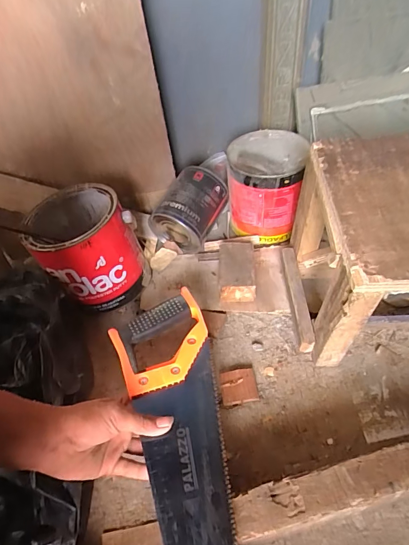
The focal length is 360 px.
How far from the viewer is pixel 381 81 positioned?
696 millimetres

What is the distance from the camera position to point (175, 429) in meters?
0.384

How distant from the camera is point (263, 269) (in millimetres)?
643

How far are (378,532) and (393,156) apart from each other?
1.378 feet

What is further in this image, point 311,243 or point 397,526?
point 311,243

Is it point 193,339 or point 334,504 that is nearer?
point 334,504

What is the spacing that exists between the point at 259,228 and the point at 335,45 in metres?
0.383

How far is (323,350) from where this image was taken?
0.460m

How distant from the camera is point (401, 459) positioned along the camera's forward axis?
0.360m

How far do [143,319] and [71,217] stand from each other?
26.9cm

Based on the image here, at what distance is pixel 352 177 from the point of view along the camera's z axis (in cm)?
41.6

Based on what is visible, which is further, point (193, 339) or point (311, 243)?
point (311, 243)

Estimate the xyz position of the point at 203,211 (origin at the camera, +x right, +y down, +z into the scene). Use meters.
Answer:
(-0.001, -0.111, 0.653)

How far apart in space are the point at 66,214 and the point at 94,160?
11.8cm

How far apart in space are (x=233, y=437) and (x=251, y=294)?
0.728 ft

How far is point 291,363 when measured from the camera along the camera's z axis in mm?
520

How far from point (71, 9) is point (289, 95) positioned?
41.2 cm

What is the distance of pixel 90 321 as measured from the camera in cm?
59.0

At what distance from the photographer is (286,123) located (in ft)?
2.470

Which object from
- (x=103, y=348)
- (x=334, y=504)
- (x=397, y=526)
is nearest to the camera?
(x=334, y=504)

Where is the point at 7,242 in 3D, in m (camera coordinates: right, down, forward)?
(-0.376, -0.057, 0.686)

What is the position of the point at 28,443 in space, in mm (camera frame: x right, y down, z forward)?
(-162, 158, 331)

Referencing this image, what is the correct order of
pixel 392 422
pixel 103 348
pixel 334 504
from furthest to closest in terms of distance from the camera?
pixel 103 348, pixel 392 422, pixel 334 504
